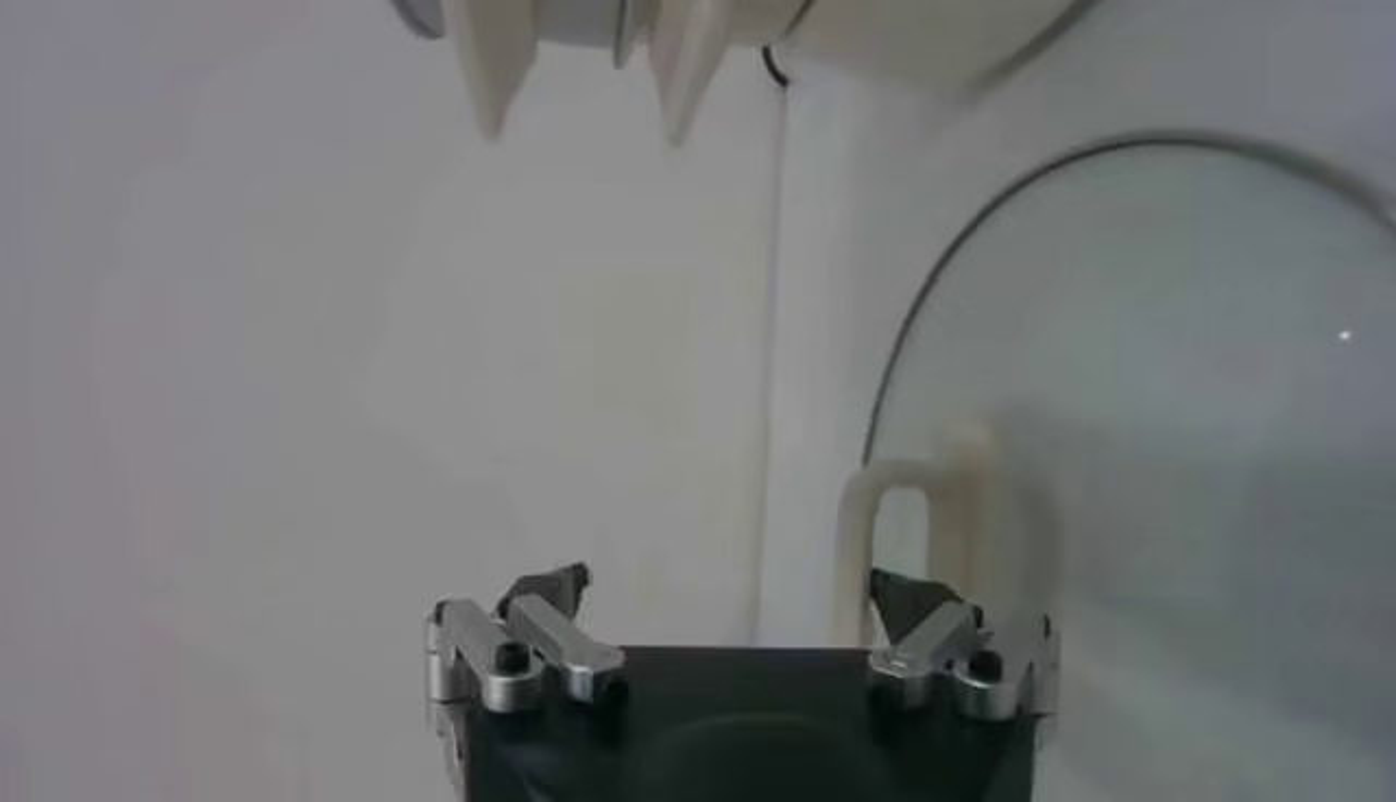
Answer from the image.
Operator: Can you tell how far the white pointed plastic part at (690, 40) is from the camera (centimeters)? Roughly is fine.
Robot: The depth is 18 cm.
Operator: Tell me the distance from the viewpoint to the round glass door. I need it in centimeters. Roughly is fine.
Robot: The depth is 19 cm.
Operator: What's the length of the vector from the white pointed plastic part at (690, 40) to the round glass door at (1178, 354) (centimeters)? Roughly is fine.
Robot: roughly 15 cm
